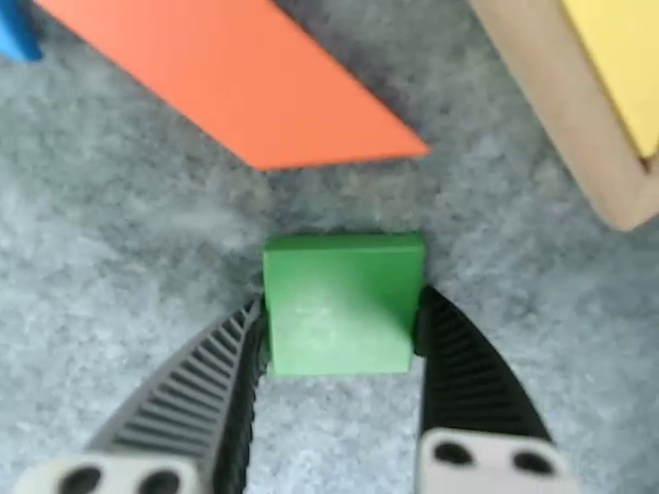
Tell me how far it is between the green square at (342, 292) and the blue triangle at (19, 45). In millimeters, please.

Roughly 78 millimeters.

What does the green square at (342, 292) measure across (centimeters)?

Roughly 3.6 centimeters.

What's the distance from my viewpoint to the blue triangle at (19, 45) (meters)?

Roughly 0.079 meters.

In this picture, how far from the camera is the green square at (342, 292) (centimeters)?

Roughly 10.9 centimeters.

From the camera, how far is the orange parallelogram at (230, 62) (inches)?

Roughly 3.2 inches.

